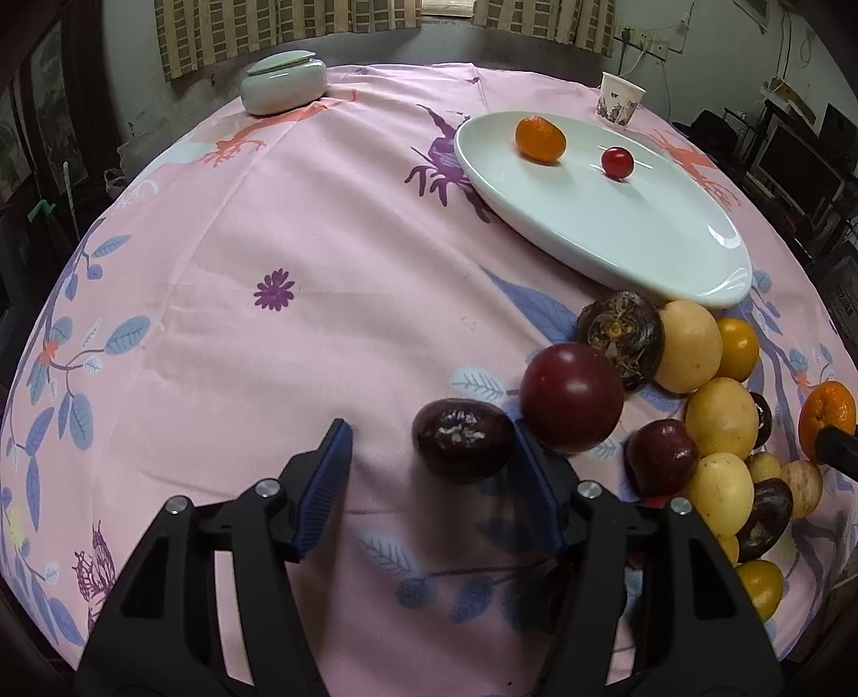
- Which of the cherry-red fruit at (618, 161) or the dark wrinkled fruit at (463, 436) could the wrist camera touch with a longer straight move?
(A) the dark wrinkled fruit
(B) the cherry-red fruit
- (B)
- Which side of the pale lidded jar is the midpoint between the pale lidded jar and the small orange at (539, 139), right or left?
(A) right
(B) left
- (A)
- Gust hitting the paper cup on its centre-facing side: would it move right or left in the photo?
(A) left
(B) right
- (B)
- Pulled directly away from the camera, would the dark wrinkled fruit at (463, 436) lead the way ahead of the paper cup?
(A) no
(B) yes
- (A)
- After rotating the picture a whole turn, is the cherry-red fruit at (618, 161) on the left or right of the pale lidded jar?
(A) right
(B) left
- (A)
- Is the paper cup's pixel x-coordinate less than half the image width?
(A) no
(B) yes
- (A)
